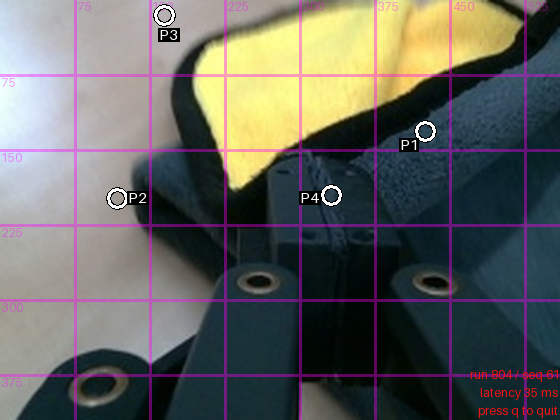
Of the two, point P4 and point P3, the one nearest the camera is point P4.
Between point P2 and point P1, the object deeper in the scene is point P2.
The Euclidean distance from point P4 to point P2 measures 123 mm.
